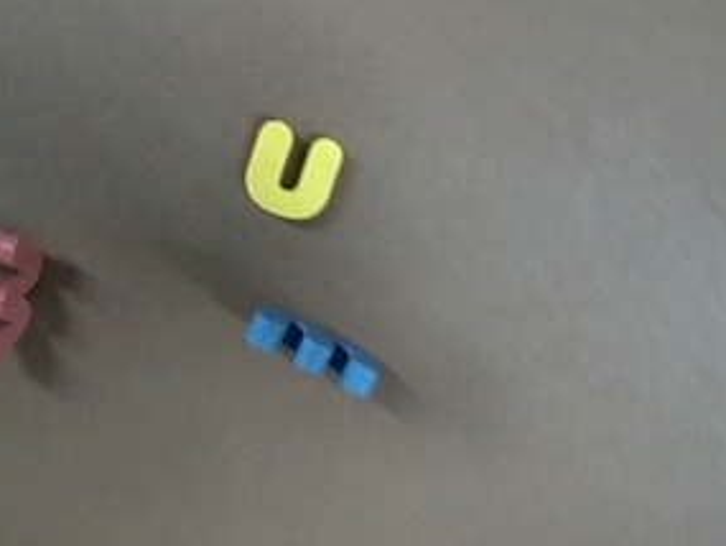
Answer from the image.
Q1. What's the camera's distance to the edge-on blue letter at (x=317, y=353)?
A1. 259 millimeters.

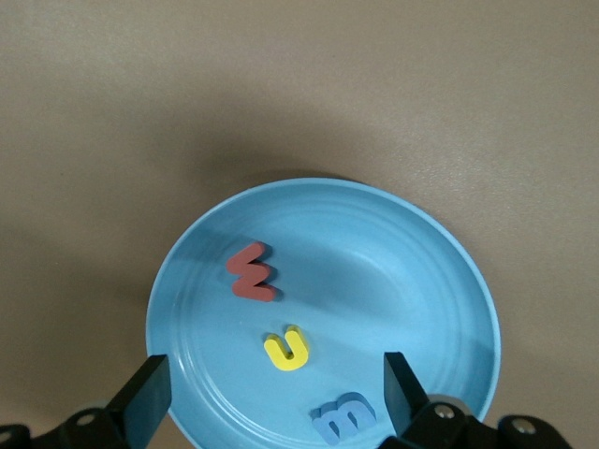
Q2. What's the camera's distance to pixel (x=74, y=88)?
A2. 212 millimeters.

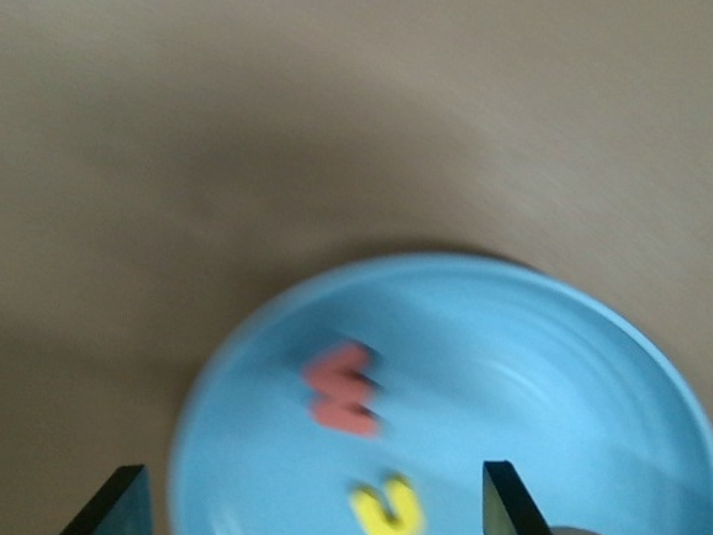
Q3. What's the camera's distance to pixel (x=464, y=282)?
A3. 196 millimeters.

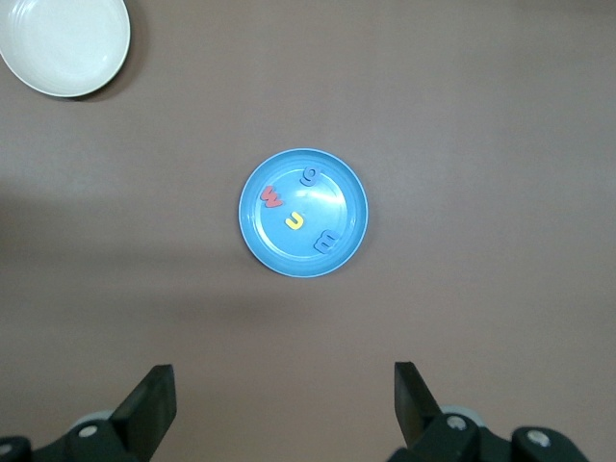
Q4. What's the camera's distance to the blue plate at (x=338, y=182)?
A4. 583 millimeters.

